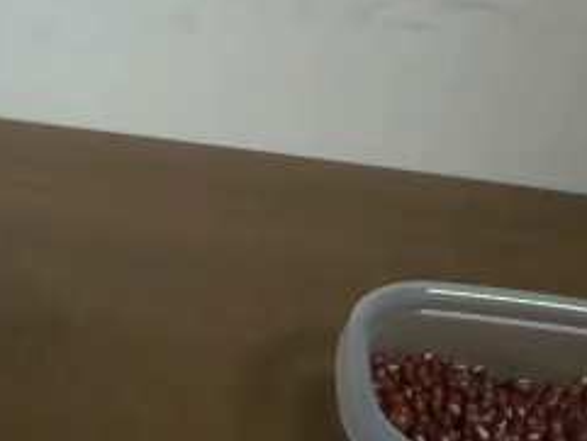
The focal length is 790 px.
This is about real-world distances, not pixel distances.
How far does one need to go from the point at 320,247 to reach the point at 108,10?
246 millimetres

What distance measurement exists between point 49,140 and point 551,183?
39.3 cm

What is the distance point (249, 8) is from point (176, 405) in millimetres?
328

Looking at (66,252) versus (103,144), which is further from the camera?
(103,144)

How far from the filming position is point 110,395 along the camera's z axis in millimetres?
363

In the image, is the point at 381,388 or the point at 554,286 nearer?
the point at 381,388

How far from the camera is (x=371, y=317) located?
0.317m

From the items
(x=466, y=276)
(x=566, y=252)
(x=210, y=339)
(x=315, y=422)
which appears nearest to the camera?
(x=315, y=422)

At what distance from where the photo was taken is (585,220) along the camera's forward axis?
60.4 centimetres

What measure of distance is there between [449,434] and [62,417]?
6.53 inches

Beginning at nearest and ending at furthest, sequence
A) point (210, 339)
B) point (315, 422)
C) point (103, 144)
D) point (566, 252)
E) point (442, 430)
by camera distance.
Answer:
point (442, 430)
point (315, 422)
point (210, 339)
point (566, 252)
point (103, 144)

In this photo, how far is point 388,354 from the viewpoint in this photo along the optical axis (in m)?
0.334

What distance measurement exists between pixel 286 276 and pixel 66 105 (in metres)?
0.261

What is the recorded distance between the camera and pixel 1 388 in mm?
354

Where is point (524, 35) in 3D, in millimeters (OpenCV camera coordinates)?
(164, -133, 589)

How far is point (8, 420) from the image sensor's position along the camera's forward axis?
1.108 feet

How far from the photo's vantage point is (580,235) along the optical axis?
579 millimetres

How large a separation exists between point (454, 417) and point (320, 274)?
18.0 cm

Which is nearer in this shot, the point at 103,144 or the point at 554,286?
the point at 554,286

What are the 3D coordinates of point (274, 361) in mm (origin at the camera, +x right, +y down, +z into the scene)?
(-11, 72, 404)

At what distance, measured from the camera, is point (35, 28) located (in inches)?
23.31

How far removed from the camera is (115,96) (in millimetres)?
617

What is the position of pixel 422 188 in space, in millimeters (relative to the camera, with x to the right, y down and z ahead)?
(95, -24, 614)
